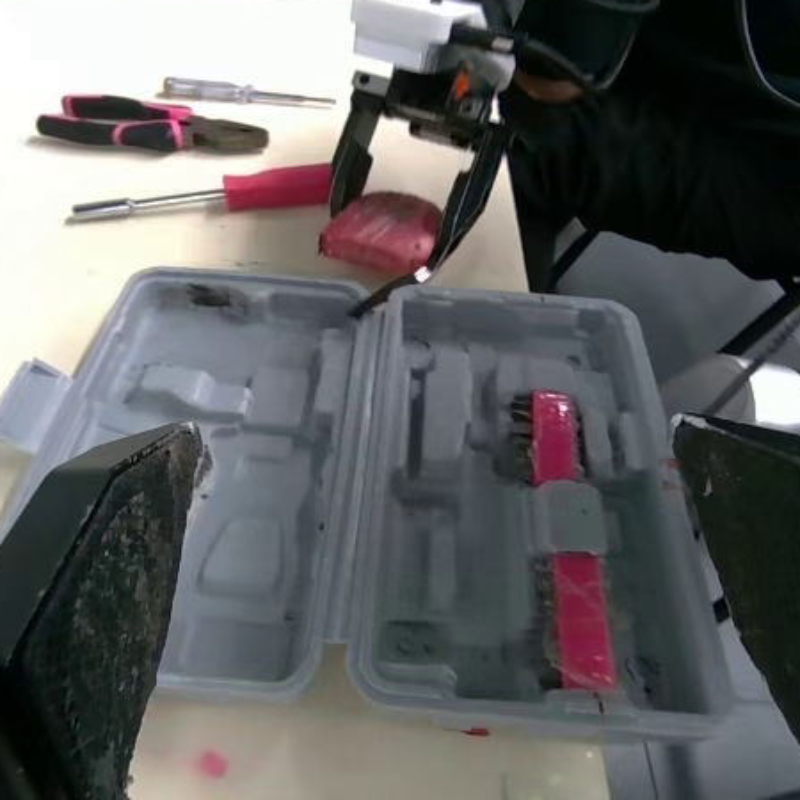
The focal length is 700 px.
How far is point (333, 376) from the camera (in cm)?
29.5
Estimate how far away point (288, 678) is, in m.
0.209
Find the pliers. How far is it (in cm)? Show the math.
Location: (96, 120)
Endpoints: (49, 115), (267, 136)
Size in pixels = sqrt((267 - 49)^2 + (136 - 115)^2) = 219 px
Real size ≈ 14.8 cm
Depth = focal length * real size / size in pixels = 700 * 14.8 / 219 = 47.3 cm
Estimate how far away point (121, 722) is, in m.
0.070
